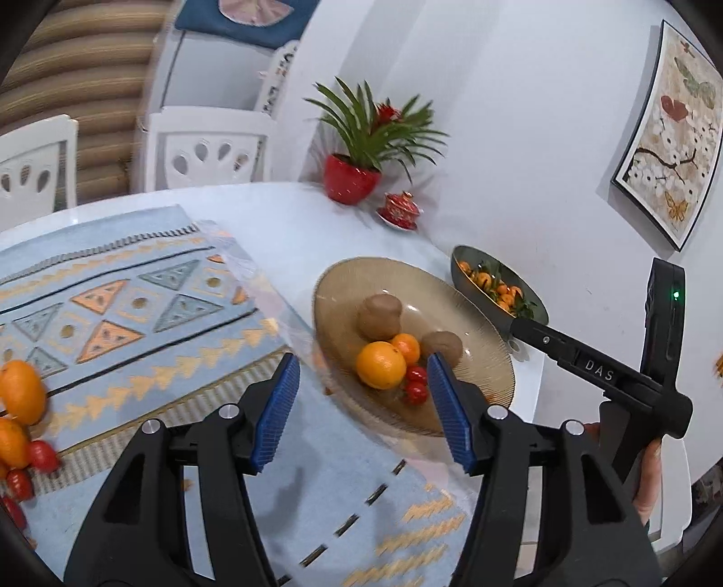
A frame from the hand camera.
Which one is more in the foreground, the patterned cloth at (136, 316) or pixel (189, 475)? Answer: The nearer one is pixel (189, 475).
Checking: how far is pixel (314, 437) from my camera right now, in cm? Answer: I'd estimate 22.1 cm.
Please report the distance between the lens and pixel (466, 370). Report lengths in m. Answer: Roughly 0.361 m from the viewpoint.
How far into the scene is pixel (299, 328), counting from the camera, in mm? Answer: It's roughly 324 mm from the lens.
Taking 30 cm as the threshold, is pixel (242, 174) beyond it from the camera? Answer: yes
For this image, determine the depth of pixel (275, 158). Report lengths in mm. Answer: The camera is 780 mm from pixel (275, 158).
